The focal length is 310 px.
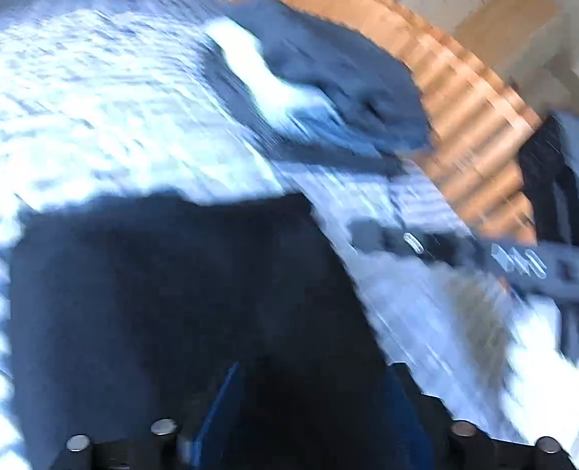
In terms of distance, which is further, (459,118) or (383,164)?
(459,118)

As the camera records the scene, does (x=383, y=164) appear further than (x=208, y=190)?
Yes

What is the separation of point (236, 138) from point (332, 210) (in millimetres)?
116

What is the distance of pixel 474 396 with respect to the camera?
0.241 meters

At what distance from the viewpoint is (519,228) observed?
449 millimetres

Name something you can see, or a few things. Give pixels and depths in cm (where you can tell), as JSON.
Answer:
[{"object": "wooden slatted rail", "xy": [464, 107], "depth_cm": 50.9}, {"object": "dark pants", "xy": [172, 304]}, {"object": "striped bedcover", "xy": [61, 117]}]

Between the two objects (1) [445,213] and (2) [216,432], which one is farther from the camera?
(1) [445,213]

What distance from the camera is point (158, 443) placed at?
57 millimetres

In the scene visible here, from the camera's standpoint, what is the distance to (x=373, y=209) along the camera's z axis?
0.342 metres

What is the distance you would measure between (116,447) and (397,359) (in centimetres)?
21.5

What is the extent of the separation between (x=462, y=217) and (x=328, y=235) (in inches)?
15.03

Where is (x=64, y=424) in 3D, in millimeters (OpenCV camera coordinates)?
(-97, 73, 87)

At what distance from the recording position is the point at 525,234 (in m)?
0.441

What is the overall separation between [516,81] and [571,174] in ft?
11.963

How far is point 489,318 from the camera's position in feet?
1.133

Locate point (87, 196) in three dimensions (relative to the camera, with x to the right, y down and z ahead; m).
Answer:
(-0.133, -0.030, 0.175)

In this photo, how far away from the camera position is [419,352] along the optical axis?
240 mm

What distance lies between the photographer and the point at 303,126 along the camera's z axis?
0.262m
